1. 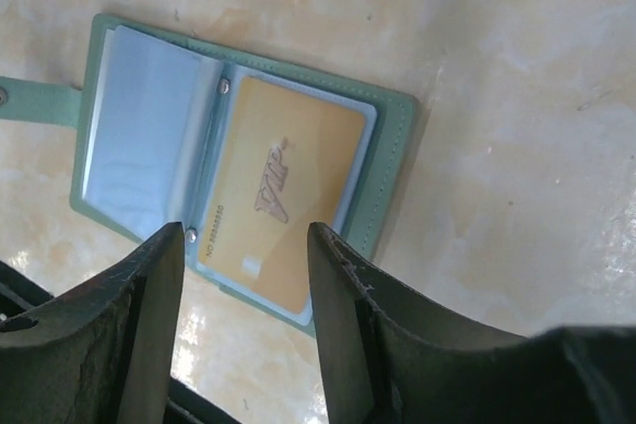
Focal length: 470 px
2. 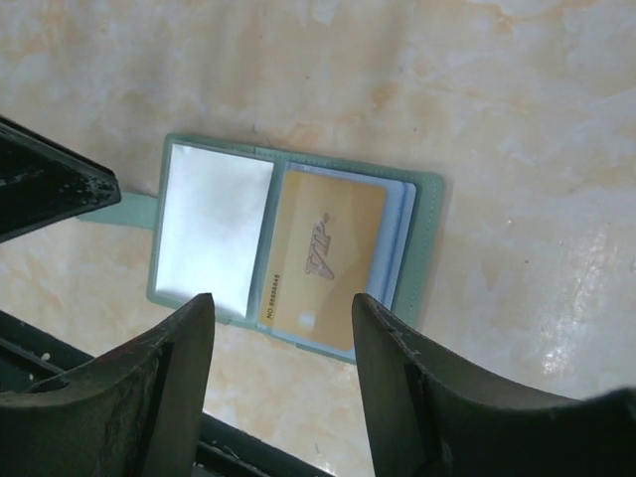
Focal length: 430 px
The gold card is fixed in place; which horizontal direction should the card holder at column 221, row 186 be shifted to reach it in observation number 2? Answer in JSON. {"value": "right"}
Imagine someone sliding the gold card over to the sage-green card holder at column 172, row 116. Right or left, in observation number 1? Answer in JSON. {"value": "left"}
